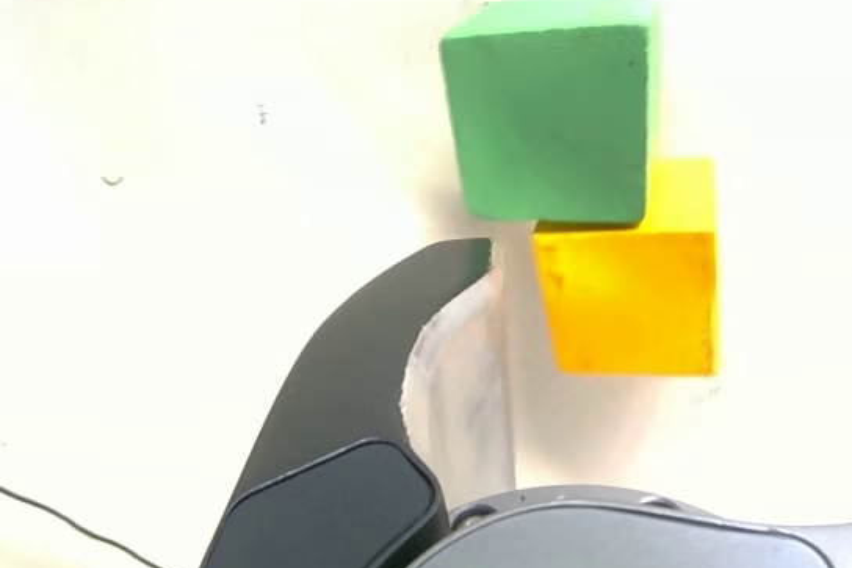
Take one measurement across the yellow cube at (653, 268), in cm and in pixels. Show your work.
Real size ≈ 4.0 cm
Opposite edges: (537, 272), (717, 266)
Size in the image = √((717 - 537)² + (272 - 266)²) = 180 px
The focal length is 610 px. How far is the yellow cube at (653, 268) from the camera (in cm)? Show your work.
Depth = focal length · real size / size in the image = 610 · 4.0 / 180 = 13.6 cm
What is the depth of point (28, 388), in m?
0.32
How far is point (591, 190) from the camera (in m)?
0.13
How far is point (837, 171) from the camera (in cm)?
15.0
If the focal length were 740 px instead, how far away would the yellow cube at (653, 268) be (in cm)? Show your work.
Depth = focal length · real size / size in the image = 740 · 4.0 / 180 = 16.4 cm
